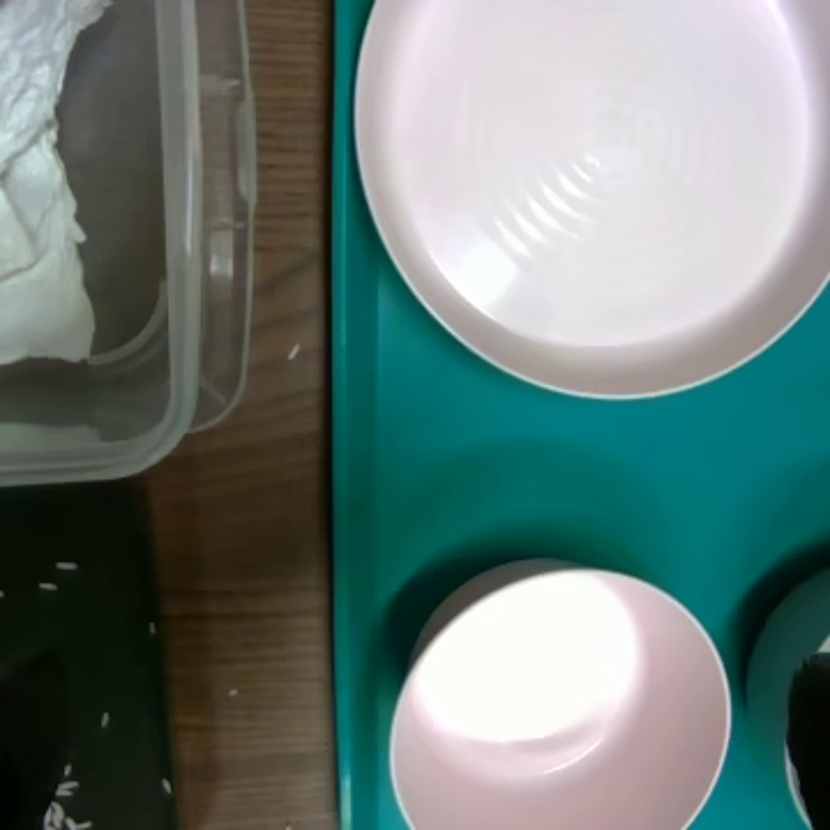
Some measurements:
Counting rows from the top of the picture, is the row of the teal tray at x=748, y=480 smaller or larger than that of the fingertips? Smaller.
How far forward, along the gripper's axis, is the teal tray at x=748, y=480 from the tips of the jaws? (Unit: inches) Approximately 7.5 in.
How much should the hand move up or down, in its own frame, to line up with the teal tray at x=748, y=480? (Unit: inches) Down: 3.3 in.
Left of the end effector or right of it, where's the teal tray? Right.
